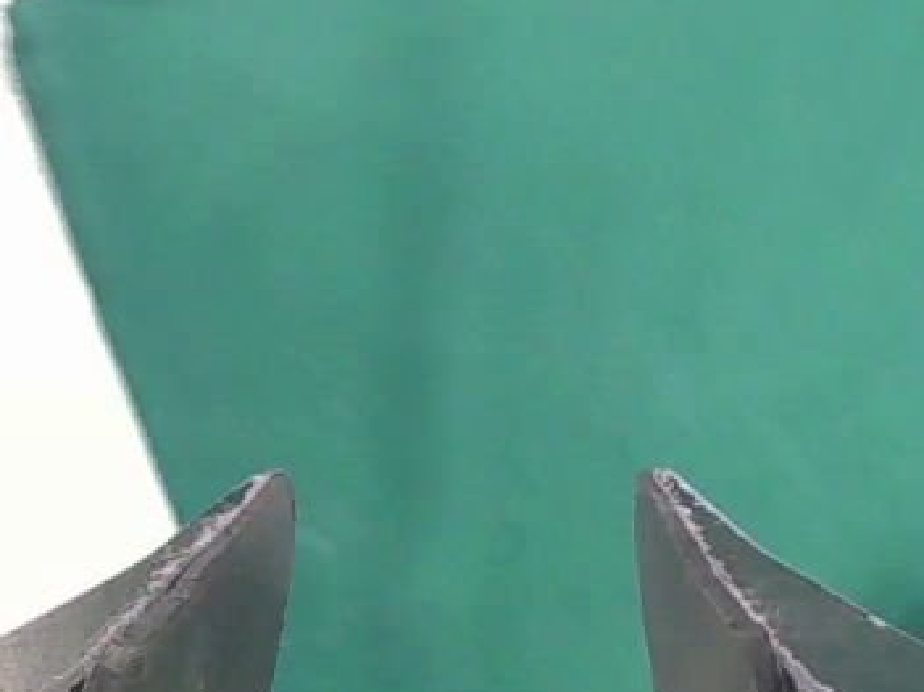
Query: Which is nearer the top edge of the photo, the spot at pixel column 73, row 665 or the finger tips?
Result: the finger tips
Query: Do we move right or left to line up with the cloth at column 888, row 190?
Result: right
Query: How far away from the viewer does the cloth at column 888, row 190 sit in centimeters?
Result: about 33 centimetres
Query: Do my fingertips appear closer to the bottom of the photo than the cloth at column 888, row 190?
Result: yes
